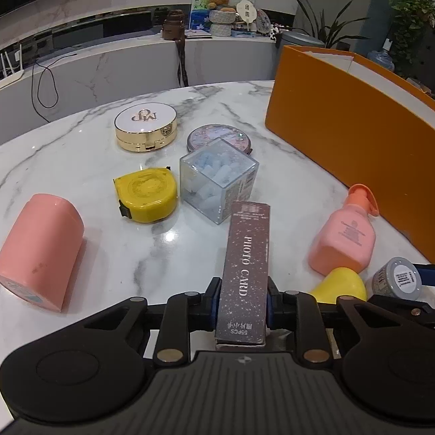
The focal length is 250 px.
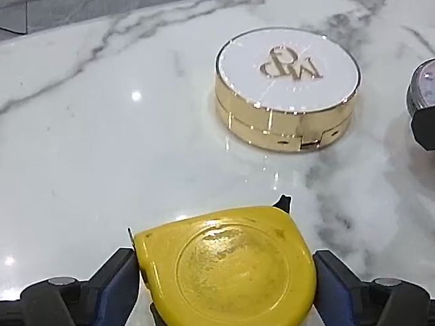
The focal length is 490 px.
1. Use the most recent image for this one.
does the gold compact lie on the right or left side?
right
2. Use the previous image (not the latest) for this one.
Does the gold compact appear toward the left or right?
left
